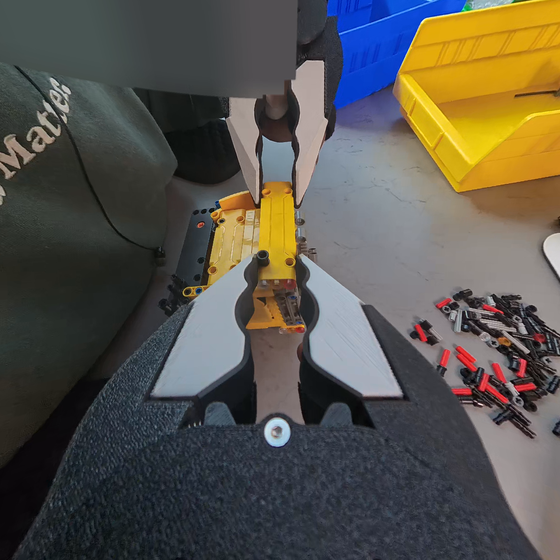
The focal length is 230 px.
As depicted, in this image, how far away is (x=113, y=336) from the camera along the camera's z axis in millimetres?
219

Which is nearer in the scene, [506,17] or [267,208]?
[267,208]

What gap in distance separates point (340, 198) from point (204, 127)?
22.9 centimetres

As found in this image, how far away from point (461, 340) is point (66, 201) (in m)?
0.347

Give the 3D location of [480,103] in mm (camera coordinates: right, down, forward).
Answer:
(321, -283, 376)

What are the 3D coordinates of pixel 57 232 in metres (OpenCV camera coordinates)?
(-0.156, -0.034, 0.165)

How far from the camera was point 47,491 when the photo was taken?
16.4cm

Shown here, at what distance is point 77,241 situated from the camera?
0.584 feet

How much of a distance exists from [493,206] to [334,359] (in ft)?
1.146

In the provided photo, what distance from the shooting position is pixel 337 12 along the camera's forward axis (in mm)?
465

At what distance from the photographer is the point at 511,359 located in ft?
0.672

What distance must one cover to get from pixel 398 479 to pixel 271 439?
26mm

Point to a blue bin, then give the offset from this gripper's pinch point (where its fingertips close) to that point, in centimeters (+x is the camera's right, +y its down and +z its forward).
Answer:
(372,51), offset (14.0, -32.9, 20.1)

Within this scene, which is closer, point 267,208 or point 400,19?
point 267,208

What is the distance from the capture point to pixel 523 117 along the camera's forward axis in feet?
1.159

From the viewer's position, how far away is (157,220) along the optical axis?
0.267 meters

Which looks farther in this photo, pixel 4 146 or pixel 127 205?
pixel 127 205

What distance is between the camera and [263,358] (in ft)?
0.720
